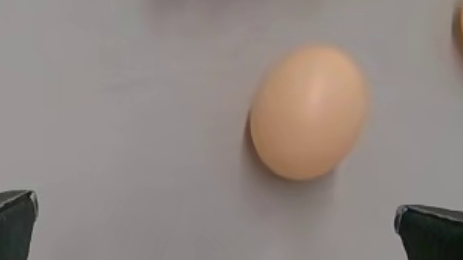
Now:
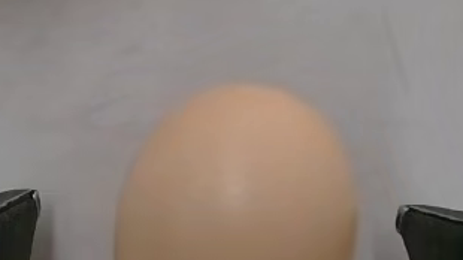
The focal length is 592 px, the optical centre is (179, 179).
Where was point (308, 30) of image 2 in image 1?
[339, 49]
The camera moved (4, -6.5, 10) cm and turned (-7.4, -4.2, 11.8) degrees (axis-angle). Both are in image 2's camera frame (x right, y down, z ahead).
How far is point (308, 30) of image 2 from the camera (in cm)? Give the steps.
Match in image 1: (339, 49)
Lens distortion: small
Without the rotation = (339, 49) rotated by (7.4, 4.2, -11.8) degrees = (354, -74)
Disparity in y = -74 - 30 = -104 px
Pixels from centre = -74 - 179 = -253 px
Depth = (focal length * move down - pixels from centre * move ahead) / disparity = (592 * (-6.5) - (-253) * 10) / (-104) = (-3848 - (-2530)) / (-104) = -1318 / (-104) = 12.7 cm
